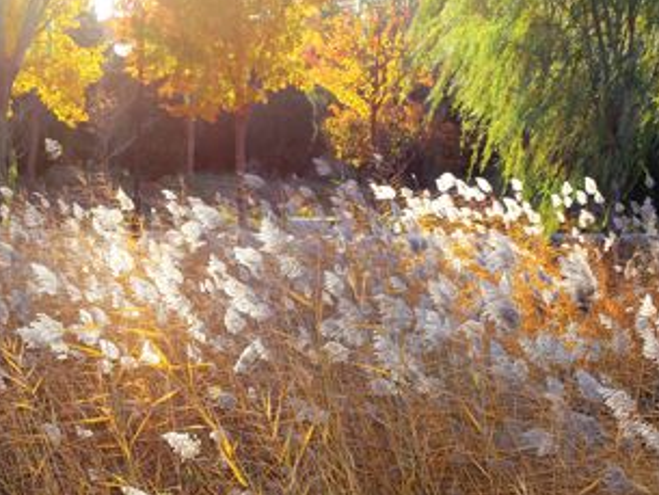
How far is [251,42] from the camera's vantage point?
64.7ft

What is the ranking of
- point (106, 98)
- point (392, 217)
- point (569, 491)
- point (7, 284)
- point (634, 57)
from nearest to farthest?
point (569, 491)
point (7, 284)
point (392, 217)
point (634, 57)
point (106, 98)

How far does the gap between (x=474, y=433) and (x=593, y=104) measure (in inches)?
353

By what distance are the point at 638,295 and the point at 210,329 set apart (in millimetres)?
3362

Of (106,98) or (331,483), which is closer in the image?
(331,483)

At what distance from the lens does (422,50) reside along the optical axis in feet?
43.2

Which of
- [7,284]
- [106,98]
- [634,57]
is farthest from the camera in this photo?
[106,98]

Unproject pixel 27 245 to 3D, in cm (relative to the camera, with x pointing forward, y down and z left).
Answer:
(547, -1, 135)

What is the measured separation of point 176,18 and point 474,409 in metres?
16.9

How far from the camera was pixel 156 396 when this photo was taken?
12.6 feet

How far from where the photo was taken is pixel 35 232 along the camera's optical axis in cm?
561

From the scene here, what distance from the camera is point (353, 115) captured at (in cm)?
2712

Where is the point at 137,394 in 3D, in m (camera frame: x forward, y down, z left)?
(3.84, 0.46, 0.60)

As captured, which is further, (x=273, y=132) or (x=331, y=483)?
(x=273, y=132)

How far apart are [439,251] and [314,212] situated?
1.74 m

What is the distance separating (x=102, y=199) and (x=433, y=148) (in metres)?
21.8

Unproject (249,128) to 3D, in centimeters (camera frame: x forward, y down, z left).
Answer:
(2951, -281, 189)

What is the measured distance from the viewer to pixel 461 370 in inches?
149

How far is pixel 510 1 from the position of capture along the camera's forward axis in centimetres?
1202

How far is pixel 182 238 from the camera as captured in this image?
4767 mm

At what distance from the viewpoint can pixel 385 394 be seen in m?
3.67

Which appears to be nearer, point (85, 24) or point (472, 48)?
point (472, 48)

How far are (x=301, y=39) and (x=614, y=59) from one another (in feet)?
29.2
